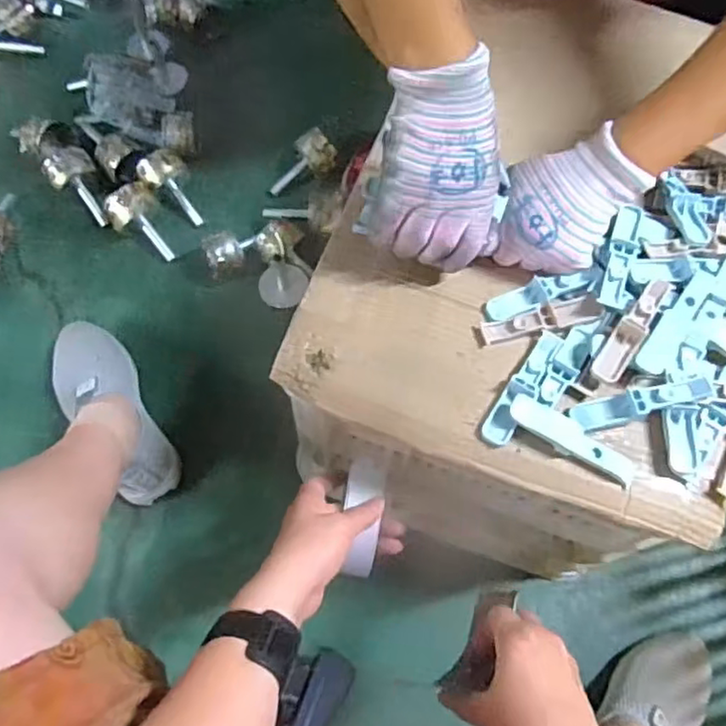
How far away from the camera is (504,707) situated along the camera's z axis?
1.313ft

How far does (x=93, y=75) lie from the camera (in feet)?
2.923

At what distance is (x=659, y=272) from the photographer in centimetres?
50.3

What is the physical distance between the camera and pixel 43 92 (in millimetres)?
1023

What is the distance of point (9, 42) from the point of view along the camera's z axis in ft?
3.201

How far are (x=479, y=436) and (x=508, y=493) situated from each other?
0.122m

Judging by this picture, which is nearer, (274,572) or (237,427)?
(274,572)

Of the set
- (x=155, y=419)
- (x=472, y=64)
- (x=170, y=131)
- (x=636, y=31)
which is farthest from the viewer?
(x=170, y=131)

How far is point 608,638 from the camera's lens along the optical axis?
2.327 feet

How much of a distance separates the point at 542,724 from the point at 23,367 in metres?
0.731

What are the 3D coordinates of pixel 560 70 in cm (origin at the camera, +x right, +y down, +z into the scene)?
(19.9, -29.3, 64.3)

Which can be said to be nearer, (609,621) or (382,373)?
(382,373)

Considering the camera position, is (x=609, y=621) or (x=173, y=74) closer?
(x=609, y=621)

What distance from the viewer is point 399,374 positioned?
0.482 meters

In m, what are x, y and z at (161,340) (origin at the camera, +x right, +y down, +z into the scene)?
(-0.258, -0.030, 0.849)

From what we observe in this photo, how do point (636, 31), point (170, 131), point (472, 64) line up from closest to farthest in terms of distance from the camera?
point (472, 64)
point (636, 31)
point (170, 131)

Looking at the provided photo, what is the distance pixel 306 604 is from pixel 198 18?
3.062ft

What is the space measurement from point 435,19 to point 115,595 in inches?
25.39

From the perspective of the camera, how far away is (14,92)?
99.1 centimetres

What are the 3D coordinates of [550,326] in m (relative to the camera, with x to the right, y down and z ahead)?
(0.146, -0.028, 0.498)

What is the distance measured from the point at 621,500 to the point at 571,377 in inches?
3.70

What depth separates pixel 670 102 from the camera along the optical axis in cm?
48.5

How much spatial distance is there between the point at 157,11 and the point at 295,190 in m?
0.362
